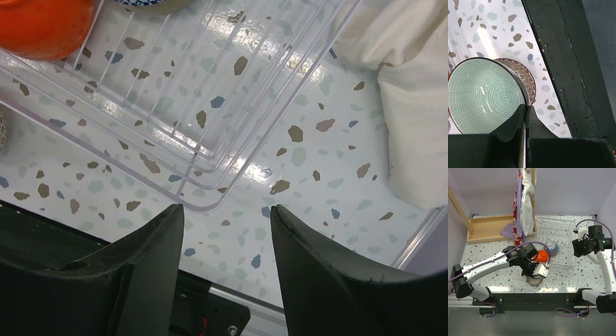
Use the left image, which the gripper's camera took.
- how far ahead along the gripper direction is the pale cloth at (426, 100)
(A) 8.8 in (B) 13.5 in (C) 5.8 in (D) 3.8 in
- (C) 5.8 in
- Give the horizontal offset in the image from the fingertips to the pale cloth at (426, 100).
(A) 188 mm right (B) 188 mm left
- (A) 188 mm right
